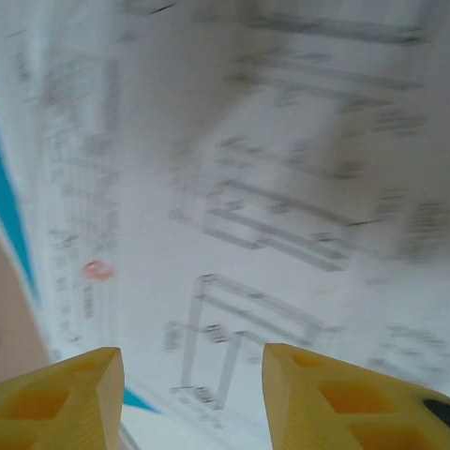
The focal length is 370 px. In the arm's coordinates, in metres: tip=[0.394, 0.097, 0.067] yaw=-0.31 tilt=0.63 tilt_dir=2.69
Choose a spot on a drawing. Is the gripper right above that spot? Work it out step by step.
Drawing: pixel (412, 355)
Going straight down, the gripper lands at: (273, 282)
Gap right in the image ~ 0.045 m
Gap up in the image ~ -0.012 m
Image right, in the arm's axes = (cos(yaw), sin(yaw)) = (cos(-0.31), sin(-0.31)) = (0.952, -0.305)
Image up, in the arm's axes = (-sin(yaw), cos(yaw)) = (0.305, 0.952)
Move = gap right * image right + gap up * image up = 0.045 * (0.952, -0.305) + (-0.012) * (0.305, 0.952) = (0.039, -0.025) m
Target = tip + move = (0.394, 0.097) + (0.039, -0.025) = (0.433, 0.072) m
Distance to move = sqrt(0.039**2 + (-0.025)**2) = 0.046 m
Lined up (within 0.02 m)? 0.046 >= 0.02, so no
